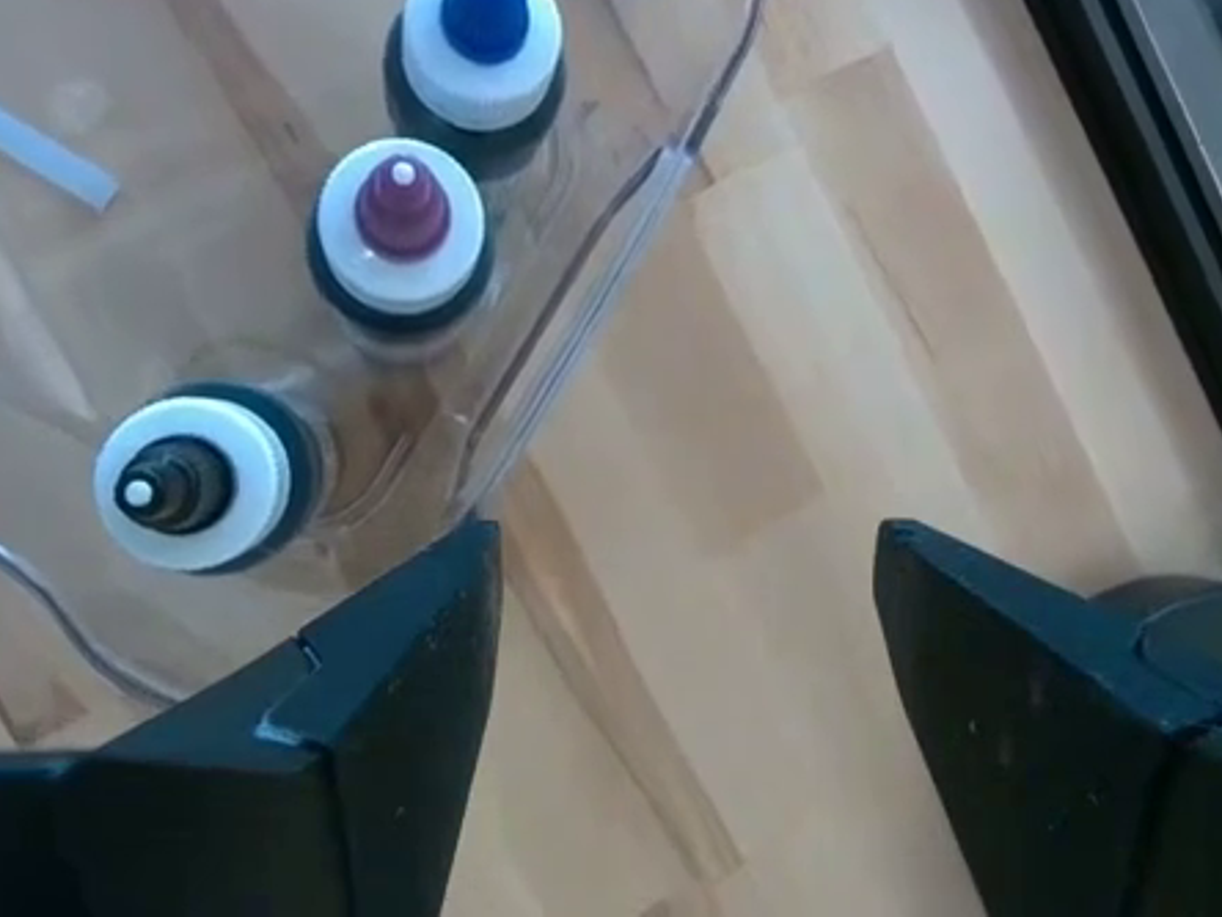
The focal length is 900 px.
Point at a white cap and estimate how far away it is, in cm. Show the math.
Pixel: (210, 419)
Edges: (192, 397), (192, 571)
Span in the image = 571 - 397 = 174 px
True span ~ 2.7 cm
Depth = focal length * true span / span in the image = 900 * 2.7 / 174 = 14.0 cm
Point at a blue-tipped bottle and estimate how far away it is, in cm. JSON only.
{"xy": [474, 45], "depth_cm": 14.7}
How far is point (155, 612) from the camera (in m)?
0.227
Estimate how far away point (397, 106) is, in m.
0.169
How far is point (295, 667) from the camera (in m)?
0.069
